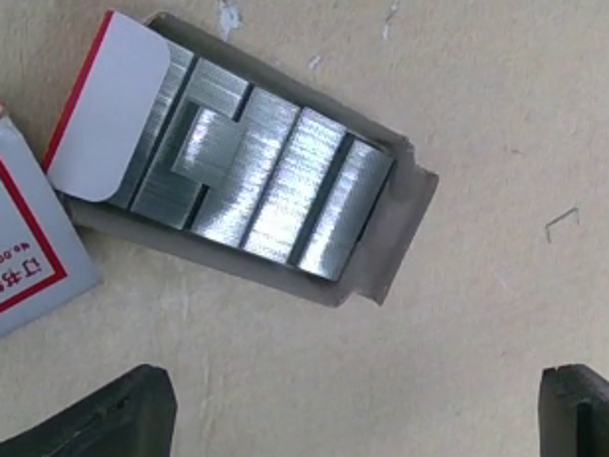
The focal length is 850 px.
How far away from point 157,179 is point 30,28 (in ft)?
0.119

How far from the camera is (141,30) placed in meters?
0.161

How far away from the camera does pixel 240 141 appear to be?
0.183m

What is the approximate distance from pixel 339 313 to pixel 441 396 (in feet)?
0.157

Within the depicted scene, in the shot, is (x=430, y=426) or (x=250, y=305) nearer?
(x=250, y=305)

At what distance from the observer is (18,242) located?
161 millimetres

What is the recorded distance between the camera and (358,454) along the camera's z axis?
23.4 centimetres

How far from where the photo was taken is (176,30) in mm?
177

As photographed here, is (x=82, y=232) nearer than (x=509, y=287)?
Yes

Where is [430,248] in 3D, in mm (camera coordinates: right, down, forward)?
(34, 5, 226)

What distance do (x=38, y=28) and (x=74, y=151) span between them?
0.026 metres

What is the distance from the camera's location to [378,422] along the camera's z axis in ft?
0.767

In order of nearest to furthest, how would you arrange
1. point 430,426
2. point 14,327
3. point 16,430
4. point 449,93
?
point 14,327 < point 16,430 < point 449,93 < point 430,426

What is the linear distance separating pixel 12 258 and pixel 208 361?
0.059 meters

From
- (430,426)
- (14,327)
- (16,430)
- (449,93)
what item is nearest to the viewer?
(14,327)

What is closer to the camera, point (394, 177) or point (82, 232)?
point (82, 232)

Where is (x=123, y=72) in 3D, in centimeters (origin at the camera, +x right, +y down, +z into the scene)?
(-3.3, -2.9, 16.2)

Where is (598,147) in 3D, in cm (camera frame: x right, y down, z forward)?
(8.8, -2.4, 24.5)

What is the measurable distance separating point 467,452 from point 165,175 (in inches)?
5.30

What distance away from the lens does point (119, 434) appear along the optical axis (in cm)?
12.2

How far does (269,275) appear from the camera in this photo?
0.653 feet

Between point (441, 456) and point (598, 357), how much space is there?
0.214 ft

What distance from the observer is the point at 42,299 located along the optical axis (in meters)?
0.166
